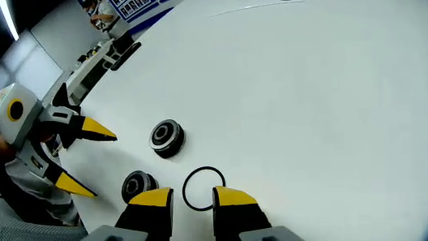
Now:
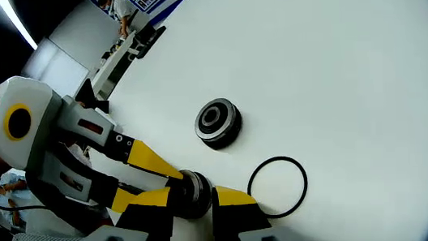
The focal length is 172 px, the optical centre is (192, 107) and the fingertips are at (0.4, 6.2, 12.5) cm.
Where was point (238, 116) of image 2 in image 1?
[182, 134]
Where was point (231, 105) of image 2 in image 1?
[177, 125]
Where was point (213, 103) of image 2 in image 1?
[164, 122]
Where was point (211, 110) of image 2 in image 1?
[162, 128]
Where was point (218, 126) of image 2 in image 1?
[165, 140]
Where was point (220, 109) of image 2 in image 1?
[168, 128]
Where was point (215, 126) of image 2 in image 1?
[163, 140]
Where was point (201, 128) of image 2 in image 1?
[153, 140]
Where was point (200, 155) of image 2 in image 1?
[151, 161]
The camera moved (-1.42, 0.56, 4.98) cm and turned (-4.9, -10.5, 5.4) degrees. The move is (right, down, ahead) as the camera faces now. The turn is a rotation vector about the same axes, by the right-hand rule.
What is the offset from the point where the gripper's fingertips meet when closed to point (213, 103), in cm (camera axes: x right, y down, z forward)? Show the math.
Same point in image 1: (164, 122)
Lens distortion: small
With the camera's turn undone = (164, 122) rotated by (4.9, 10.5, -5.4) degrees = (197, 108)
Parallax in x = 197 - 213 = -16 px
Pixels from centre = 197 - 192 = 5 px
Depth = (focal length * move right - pixels from centre * move ahead) / parallax = (172 * (-1.42) - 5 * 4.98) / (-16) = (-244.24 - 24.9) / (-16) = -269.14 / (-16) = 16.8 cm
Right of the camera = (x - centre x) * depth / focal length = (213 - 192) * 16.8 / 172 = 2.1 cm
Down from the camera = (y - centre y) * depth / focal length = (103 - 107) * 16.8 / 172 = -0.4 cm
Offset = (right, down, depth) - fingertips = (2.1, -0.4, 16.8) - (0.4, 6.2, 12.5) = (1.7, -6.6, 4.3) cm
Between the fingers? no
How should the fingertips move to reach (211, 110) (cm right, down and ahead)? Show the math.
Same point in image 1: (162, 128)
Lens distortion: small
With the camera's turn undone = (162, 128) rotated by (4.9, 10.5, -5.4) degrees = (195, 114)
Parallax in x = 195 - 211 = -16 px
Pixels from centre = 195 - 192 = 3 px
Depth = (focal length * move right - pixels from centre * move ahead) / parallax = (172 * (-1.42) - 3 * 4.98) / (-16) = (-244.24 - 14.94) / (-16) = -259.18 / (-16) = 16.2 cm
Right of the camera = (x - centre x) * depth / focal length = (211 - 192) * 16.2 / 172 = 1.8 cm
Down from the camera = (y - centre y) * depth / focal length = (110 - 107) * 16.2 / 172 = 0.3 cm
Offset = (right, down, depth) - fingertips = (1.8, 0.3, 16.2) - (0.4, 6.2, 12.5) = (1.4, -5.9, 3.7) cm
Between the fingers? no
